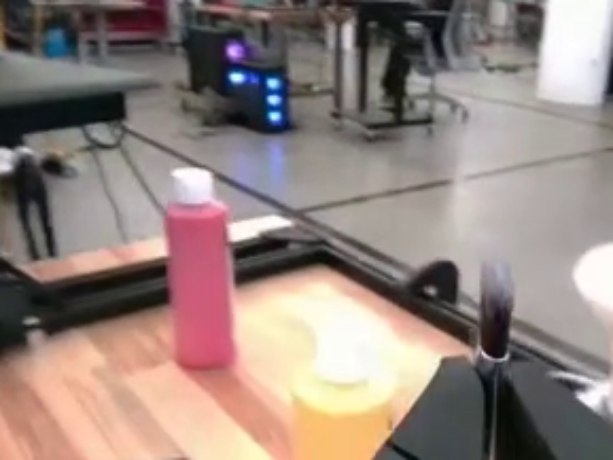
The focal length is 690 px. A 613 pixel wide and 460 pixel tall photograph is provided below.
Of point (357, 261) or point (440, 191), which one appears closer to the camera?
point (357, 261)

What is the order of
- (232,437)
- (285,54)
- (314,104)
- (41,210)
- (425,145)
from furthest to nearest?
(314,104), (285,54), (425,145), (41,210), (232,437)

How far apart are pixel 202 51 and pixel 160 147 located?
1089 millimetres

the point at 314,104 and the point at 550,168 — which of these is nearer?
the point at 550,168

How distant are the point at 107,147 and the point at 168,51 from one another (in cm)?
223.9

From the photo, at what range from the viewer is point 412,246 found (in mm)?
3120

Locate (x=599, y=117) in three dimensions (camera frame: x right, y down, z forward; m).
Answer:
(2.521, -0.982, 5.690)

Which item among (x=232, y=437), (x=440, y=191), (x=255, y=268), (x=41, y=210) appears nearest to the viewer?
(x=232, y=437)

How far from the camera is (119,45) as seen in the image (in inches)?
241.31

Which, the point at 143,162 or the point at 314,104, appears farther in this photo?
the point at 314,104

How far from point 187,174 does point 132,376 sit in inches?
6.80

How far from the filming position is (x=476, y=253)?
3.035 metres

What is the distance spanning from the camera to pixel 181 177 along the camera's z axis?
55.4 cm

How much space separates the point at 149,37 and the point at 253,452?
6038 millimetres

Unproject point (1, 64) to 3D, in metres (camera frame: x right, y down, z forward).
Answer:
(-0.485, -0.265, 1.232)

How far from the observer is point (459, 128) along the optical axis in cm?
534.4

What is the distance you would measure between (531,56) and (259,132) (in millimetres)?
2938

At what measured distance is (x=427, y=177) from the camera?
4.144 metres

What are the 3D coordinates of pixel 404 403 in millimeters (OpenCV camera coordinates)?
(78, 138, 537)

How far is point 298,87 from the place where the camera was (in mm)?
5791

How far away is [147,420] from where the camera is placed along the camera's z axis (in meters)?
0.527

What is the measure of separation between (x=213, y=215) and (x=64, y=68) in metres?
0.763

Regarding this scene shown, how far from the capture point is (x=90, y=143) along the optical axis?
4238 mm
